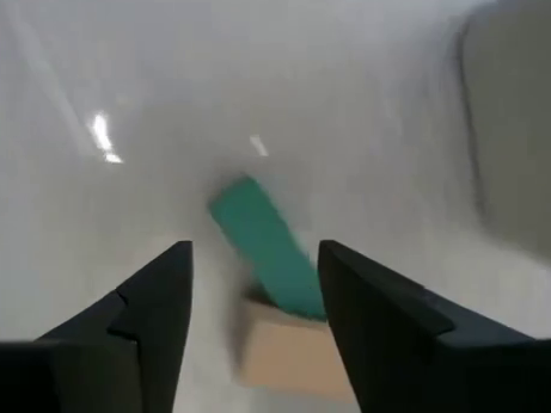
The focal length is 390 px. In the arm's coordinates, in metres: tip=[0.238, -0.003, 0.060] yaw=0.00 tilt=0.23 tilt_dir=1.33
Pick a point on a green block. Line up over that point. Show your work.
Green block: at (265, 260)
Going straight down, the gripper lands at: (246, 220)
Gap right in the picture ≈ 0.009 m
Gap up in the picture ≈ -0.017 m
Picture right, in the arm's axes = (cos(yaw), sin(yaw)) = (cos(0.00), sin(0.00)) = (1.000, 0.000)
Picture up, in the arm's axes = (-sin(yaw), cos(yaw)) = (0.000, 1.000)
Move = gap right × picture right + gap up × picture up = 0.009 × (1.000, 0.000) + (-0.017) × (0.000, 1.000) = (0.009, -0.017) m
New position = tip + move = (0.238, -0.003) + (0.009, -0.017) = (0.247, -0.020) m
Length of the move = √(0.009² + (-0.017)²) = 0.019 m
Lined up before the move (within 0.02 m)? 0.019 < 0.02, so yes
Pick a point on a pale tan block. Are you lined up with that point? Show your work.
Pale tan block: at (293, 349)
Going straight down, the gripper lands at: (246, 220)
Gap right in the picture ≈ 0.020 m
Gap up in the picture ≈ -0.053 m
Picture right, in the arm's axes = (cos(yaw), sin(yaw)) = (cos(0.00), sin(0.00)) = (1.000, 0.000)
Picture up, in the arm's axes = (-sin(yaw), cos(yaw)) = (0.000, 1.000)
Move = gap right × picture right + gap up × picture up = 0.020 × (1.000, 0.000) + (-0.053) × (0.000, 1.000) = (0.020, -0.053) m
New position = tip + move = (0.238, -0.003) + (0.020, -0.053) = (0.258, -0.056) m
Length of the move = √(0.020² + (-0.053)²) = 0.057 m
Lined up (within 0.02 m)? 0.057 ≥ 0.02, so no
